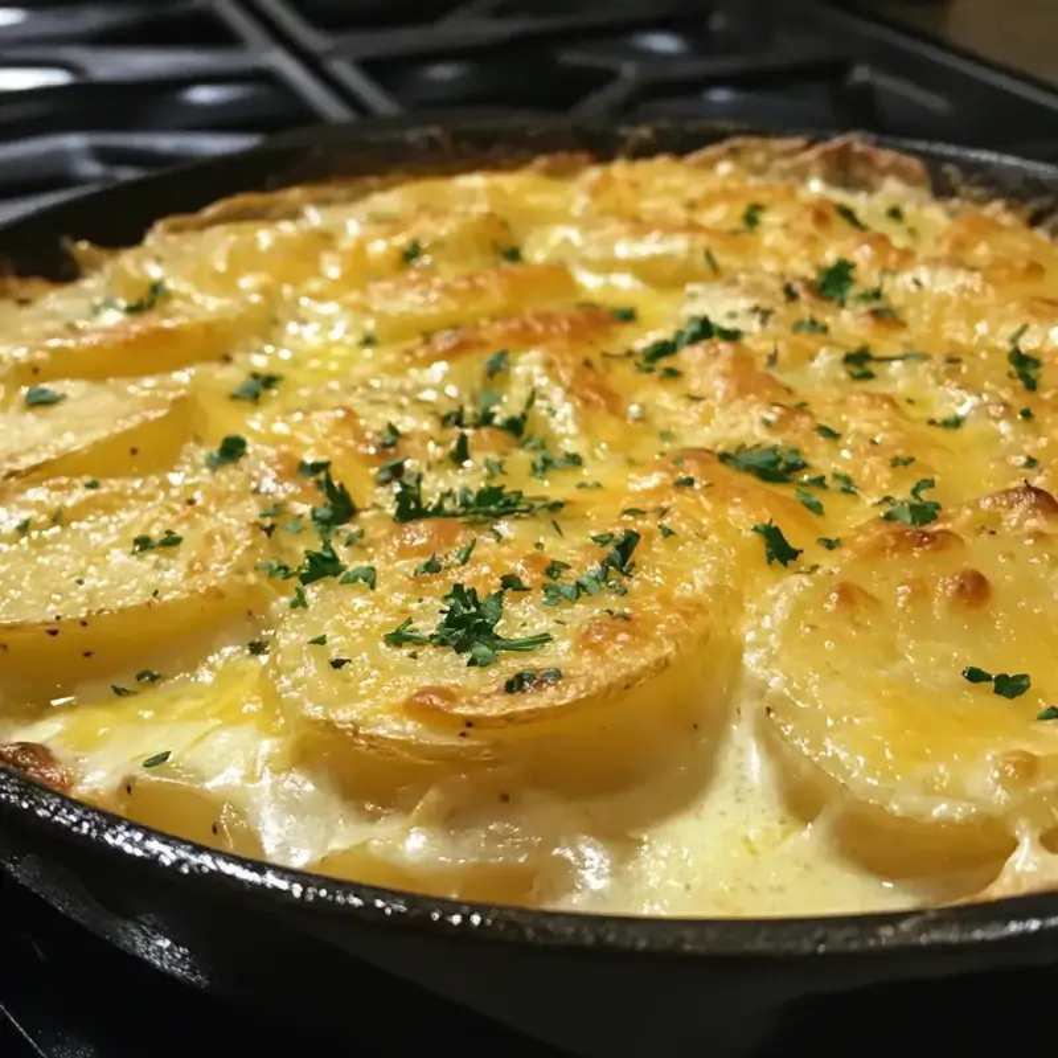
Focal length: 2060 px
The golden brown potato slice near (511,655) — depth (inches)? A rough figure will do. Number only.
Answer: 12
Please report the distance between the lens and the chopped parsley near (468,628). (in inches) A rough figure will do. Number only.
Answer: 12
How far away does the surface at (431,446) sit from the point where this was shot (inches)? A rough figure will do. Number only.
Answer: 14
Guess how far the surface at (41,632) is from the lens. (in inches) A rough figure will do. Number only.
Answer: 12
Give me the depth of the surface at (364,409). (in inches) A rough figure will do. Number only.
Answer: 15
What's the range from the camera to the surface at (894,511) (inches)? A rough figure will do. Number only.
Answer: 13
